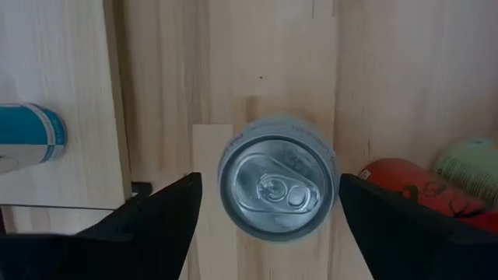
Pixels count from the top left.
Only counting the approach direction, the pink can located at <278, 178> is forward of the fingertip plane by 10mm.
